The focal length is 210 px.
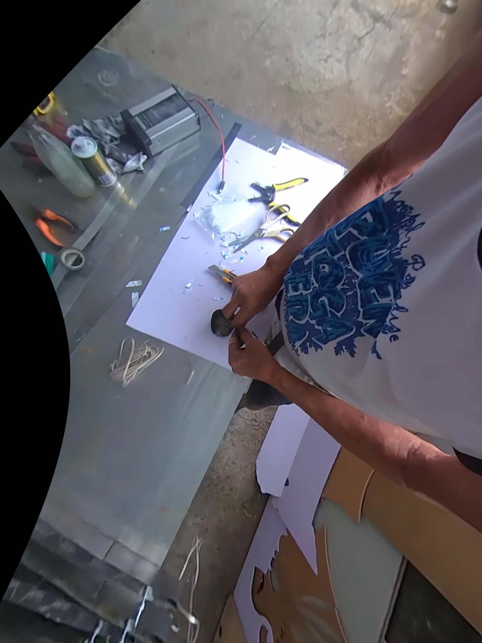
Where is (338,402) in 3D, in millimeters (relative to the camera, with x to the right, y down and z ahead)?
(154, 127, 327)

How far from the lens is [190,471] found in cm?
47.1

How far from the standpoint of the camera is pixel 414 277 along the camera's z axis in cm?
18.4

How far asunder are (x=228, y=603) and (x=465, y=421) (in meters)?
1.628

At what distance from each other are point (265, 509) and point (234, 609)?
1.461 feet

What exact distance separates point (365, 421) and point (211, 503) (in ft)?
3.965

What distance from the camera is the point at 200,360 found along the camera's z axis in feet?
1.657

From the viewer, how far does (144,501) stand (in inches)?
17.83

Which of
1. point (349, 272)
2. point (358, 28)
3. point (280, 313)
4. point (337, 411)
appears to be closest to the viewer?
point (349, 272)

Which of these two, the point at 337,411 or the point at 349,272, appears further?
the point at 337,411

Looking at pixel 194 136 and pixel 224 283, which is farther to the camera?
pixel 194 136

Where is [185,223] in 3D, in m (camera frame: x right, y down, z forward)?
(-0.149, -0.265, 0.560)

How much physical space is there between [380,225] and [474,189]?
0.234ft

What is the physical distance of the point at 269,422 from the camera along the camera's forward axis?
1.223m

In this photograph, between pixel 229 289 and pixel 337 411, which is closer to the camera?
pixel 337 411

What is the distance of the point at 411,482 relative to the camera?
0.843ft

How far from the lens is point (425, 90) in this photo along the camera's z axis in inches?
61.00

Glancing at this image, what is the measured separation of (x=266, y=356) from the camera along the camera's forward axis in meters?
0.374

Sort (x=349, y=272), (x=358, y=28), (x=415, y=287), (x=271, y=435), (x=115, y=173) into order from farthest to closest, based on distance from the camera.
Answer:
(x=358, y=28) → (x=271, y=435) → (x=115, y=173) → (x=349, y=272) → (x=415, y=287)

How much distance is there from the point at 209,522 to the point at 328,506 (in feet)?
2.176

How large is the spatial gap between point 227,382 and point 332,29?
2643 millimetres

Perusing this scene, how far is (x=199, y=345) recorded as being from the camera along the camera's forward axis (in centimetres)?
50.8

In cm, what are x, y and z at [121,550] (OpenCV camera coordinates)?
(-24.4, 46.4, 42.2)
